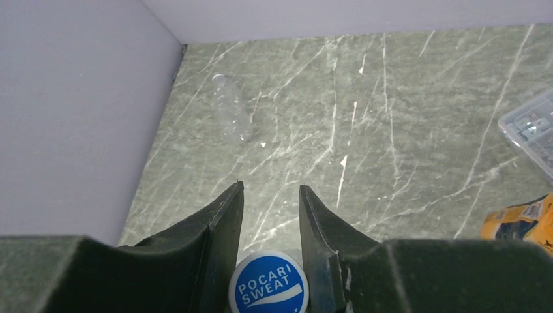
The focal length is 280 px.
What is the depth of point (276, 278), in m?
0.103
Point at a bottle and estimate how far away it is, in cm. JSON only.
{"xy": [233, 117], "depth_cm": 66.3}
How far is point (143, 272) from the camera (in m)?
0.047
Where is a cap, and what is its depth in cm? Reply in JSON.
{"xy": [269, 287], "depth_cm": 10.1}
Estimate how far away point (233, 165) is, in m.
0.625
